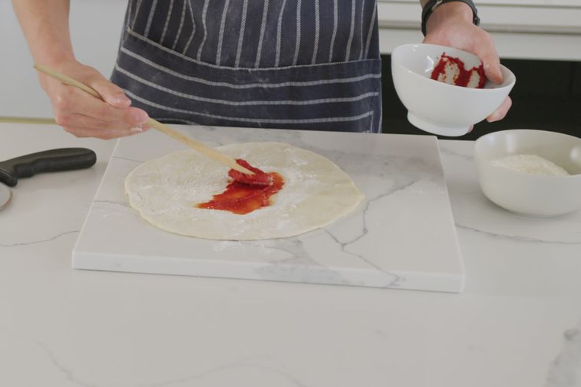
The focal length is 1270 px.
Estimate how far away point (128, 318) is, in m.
1.220
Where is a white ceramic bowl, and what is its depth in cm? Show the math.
Position in the image: (443, 96)
Endpoints: (392, 68), (494, 110)
Span in pixels = √((494 − 392)² + (110 − 68)²) = 110 px
True span ≈ 12.3 cm
Distance = focal length × true span ÷ span in pixels = 1270 × 12.3 ÷ 110 = 142.0 cm
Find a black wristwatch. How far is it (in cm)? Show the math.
Position in the image: (446, 0)
Endpoints: (422, 11), (474, 4)
Span in pixels = √((474 − 422)² + (11 − 4)²) = 52 px
True span ≈ 6.8 cm
Distance = focal length × true span ÷ span in pixels = 1270 × 6.8 ÷ 52 = 166.1 cm
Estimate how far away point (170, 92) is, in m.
1.649
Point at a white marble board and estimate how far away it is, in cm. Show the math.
Position in the image: (320, 254)
Endpoints: (86, 222), (451, 219)
Span in pixels = √((451 − 86)² + (222 − 219)²) = 365 px
True span ≈ 37.7 cm
Distance = focal length × true span ÷ span in pixels = 1270 × 37.7 ÷ 365 = 131.2 cm
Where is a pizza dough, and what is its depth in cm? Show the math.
Position in the image: (209, 179)
Endpoints: (126, 192), (362, 193)
Span in pixels = √((362 − 126)² + (193 − 192)²) = 236 px
True span ≈ 25.9 cm
Distance = focal length × true span ÷ span in pixels = 1270 × 25.9 ÷ 236 = 139.4 cm
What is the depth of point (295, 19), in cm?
163.0
